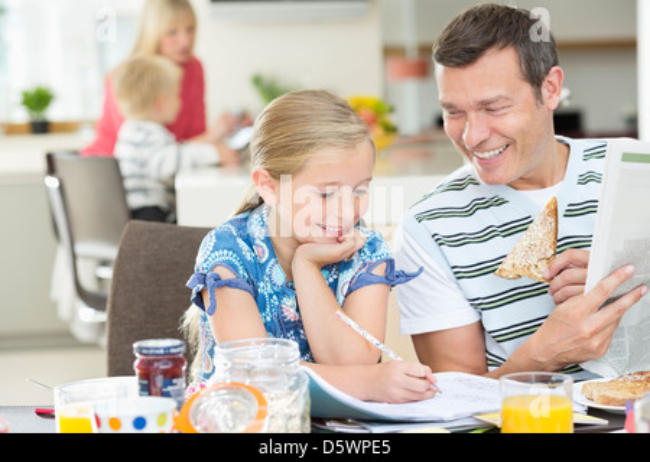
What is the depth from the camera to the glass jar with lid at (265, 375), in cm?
134.1
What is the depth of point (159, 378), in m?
1.366
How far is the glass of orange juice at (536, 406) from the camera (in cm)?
132.4
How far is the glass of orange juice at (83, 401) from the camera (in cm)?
136.6
